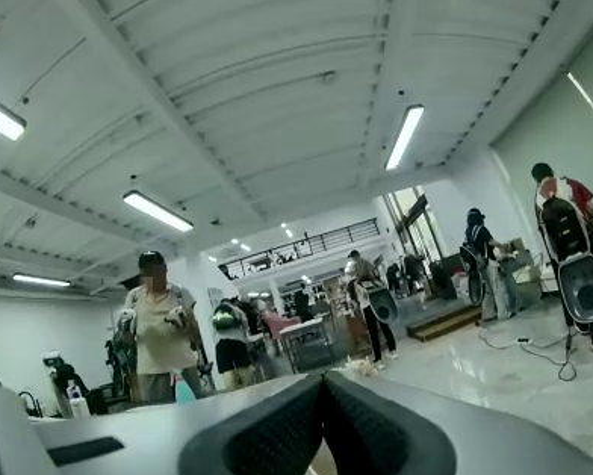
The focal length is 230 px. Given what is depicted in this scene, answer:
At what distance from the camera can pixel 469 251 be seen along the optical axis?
2569 mm

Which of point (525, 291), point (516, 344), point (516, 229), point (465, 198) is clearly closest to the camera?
point (516, 344)

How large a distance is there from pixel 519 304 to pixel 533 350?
1.360 meters

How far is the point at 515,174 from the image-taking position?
8.288ft

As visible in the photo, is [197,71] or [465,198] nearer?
[197,71]

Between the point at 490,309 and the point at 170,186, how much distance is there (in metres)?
4.542

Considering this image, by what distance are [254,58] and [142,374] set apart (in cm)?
242.9

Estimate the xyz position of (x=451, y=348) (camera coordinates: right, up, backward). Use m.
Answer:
(1.820, -1.312, -2.132)

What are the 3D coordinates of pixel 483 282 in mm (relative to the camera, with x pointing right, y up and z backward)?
(2519, -572, -2439)

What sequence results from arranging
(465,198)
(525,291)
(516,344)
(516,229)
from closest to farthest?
(516,344) → (525,291) → (516,229) → (465,198)

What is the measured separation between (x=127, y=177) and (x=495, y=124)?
4821mm

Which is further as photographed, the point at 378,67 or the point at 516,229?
the point at 516,229

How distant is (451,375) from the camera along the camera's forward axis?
1561mm

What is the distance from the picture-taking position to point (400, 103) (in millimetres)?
2260

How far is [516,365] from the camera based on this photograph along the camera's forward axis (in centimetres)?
117.9

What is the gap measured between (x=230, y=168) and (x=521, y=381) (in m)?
3.537

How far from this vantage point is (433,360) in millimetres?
2041

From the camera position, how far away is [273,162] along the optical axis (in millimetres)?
2884

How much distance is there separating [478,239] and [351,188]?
7.678ft

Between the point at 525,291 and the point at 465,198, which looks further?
the point at 465,198

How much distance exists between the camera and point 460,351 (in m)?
1.954

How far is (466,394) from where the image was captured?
3.933 feet

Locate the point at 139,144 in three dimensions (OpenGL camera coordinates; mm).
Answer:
(-1510, 901, -1953)
